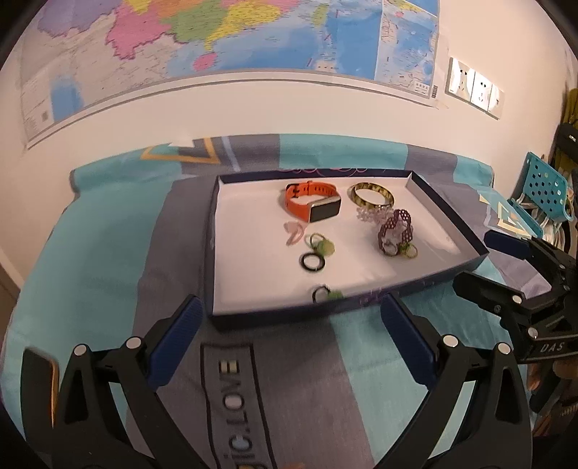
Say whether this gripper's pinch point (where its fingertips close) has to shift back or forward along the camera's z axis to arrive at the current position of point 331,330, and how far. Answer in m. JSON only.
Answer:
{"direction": "forward", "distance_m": 0.028}

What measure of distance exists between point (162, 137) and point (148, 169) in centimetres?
6.0

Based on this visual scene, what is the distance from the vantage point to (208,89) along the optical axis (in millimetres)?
274

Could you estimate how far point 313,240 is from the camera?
0.226 m

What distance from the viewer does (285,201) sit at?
25.0 cm

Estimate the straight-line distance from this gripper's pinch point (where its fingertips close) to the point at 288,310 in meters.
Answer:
0.021

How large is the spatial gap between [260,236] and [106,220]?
0.748 ft

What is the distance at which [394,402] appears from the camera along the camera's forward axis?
0.368 ft

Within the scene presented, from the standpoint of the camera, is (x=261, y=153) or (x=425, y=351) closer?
(x=425, y=351)

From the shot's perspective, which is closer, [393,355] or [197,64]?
[393,355]

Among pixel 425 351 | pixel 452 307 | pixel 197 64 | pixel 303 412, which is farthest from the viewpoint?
pixel 197 64

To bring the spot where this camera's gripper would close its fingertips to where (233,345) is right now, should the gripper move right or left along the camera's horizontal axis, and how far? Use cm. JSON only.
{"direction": "left", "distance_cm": 4.2}

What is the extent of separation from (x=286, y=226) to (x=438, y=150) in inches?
16.28

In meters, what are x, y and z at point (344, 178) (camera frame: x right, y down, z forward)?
(0.074, -0.076, 0.296)

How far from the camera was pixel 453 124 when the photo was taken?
358 mm

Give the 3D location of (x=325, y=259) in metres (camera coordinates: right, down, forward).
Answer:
(0.033, 0.025, 0.209)

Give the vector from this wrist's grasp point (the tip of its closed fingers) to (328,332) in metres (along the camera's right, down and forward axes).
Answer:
(0.029, 0.042, 0.026)

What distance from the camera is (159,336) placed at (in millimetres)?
68

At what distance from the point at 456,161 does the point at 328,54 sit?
1.253 feet

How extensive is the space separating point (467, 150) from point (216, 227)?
0.596 metres

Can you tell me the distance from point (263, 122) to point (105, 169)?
1.000 ft

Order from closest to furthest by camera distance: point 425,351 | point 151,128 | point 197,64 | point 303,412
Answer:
1. point 425,351
2. point 303,412
3. point 197,64
4. point 151,128

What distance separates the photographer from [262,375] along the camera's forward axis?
13.0cm

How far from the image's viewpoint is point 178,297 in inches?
6.56

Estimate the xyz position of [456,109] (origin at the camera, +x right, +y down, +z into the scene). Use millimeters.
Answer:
(369, -275, 332)

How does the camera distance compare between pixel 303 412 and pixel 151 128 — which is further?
pixel 151 128

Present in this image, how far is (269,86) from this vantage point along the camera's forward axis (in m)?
0.290
